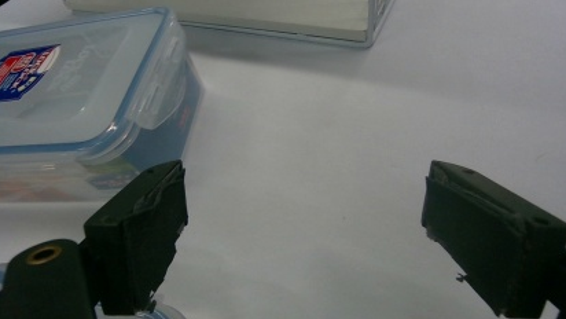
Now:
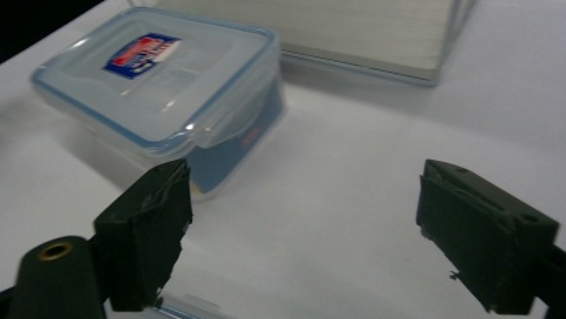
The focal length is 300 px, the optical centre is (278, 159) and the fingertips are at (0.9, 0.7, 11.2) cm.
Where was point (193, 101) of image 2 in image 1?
[118, 89]
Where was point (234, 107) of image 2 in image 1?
[162, 82]
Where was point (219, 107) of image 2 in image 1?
[147, 85]
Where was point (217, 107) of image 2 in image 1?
[146, 85]
